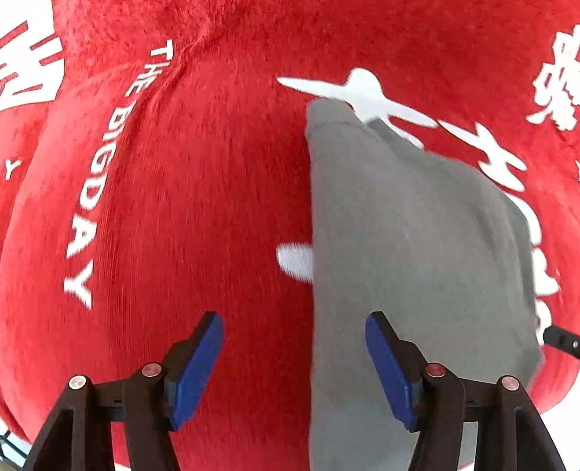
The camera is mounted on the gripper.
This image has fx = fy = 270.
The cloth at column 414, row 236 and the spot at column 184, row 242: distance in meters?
0.183 m.
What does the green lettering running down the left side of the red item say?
The lettering is white, not green; it reads "THE BIGDAY".
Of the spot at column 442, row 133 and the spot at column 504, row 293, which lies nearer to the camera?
The spot at column 504, row 293.
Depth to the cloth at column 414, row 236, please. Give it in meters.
0.197 m.
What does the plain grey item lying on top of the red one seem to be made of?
It seems to be made of soft fabric.
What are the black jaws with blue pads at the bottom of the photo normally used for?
They are normally used for grasping and holding objects.
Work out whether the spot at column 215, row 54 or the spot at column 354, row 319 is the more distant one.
The spot at column 215, row 54.
